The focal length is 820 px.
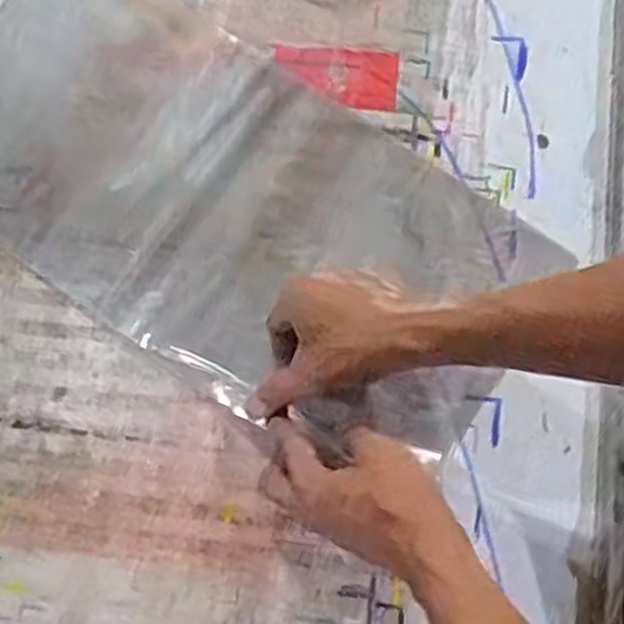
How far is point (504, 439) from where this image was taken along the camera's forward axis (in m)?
0.600

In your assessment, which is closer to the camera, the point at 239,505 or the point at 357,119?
the point at 239,505

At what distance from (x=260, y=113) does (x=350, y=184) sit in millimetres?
92

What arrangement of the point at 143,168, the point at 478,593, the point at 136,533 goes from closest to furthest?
the point at 478,593
the point at 136,533
the point at 143,168

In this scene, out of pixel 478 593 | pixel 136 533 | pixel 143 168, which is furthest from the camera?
pixel 143 168

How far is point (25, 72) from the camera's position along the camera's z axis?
2.166 ft

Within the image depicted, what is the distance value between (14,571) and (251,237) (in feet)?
0.978

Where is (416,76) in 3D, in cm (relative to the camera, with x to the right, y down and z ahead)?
(8.5, -19.0, 66.1)

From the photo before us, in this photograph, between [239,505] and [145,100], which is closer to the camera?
[239,505]

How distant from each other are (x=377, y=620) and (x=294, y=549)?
75mm

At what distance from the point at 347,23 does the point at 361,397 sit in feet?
0.997

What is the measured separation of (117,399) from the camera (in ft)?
2.001

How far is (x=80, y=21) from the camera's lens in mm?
665

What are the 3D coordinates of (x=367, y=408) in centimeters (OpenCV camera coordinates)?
(4.1, 7.1, 60.5)

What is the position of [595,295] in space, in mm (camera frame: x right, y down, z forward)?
(151, -9, 437)

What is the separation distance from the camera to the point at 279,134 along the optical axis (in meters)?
0.644

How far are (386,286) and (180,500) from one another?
217 millimetres

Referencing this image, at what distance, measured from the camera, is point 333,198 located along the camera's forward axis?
0.639m

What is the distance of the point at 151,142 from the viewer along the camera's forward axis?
650 mm

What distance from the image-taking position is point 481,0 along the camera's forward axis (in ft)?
2.200

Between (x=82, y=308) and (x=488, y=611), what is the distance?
365 millimetres

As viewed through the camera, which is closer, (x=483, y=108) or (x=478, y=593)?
(x=478, y=593)

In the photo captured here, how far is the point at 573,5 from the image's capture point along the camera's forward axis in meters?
0.668
